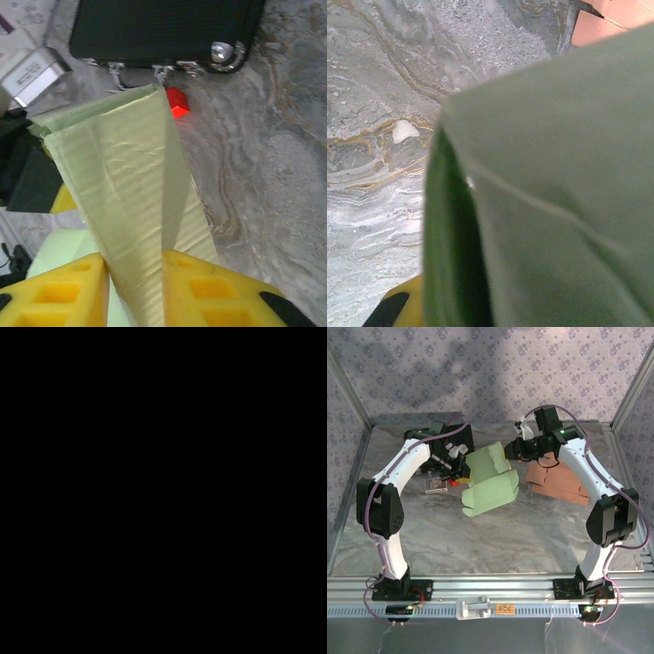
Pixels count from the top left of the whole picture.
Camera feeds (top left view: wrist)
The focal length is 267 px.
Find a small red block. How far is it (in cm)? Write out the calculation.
Location: (177, 101)
Opposite edges: (174, 87), (181, 116)
Span in pixels = √((181 − 174)² + (116 − 87)²) = 30 px
Real span ≈ 3.9 cm
Depth = focal length × real span / span in pixels = 267 × 3.9 / 30 = 34.7 cm
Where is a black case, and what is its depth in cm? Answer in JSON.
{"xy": [165, 28], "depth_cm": 31.0}
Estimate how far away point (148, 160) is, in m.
0.09
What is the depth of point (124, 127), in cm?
8.2
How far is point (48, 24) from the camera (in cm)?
64.5
